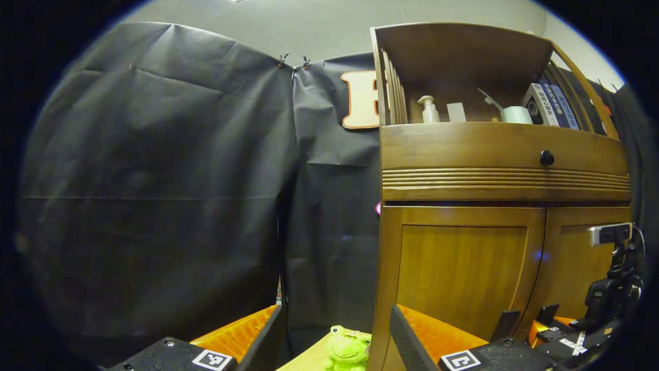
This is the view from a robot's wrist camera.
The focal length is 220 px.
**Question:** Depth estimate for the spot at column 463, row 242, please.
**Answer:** 25.9 centimeters

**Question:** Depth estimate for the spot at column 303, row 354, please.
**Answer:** 52.2 centimeters

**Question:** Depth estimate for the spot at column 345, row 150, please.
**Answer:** 76.5 centimeters

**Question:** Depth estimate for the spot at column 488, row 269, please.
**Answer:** 23.4 centimeters

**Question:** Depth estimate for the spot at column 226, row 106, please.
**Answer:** 58.5 centimeters

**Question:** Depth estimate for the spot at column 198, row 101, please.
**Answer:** 50.7 centimeters

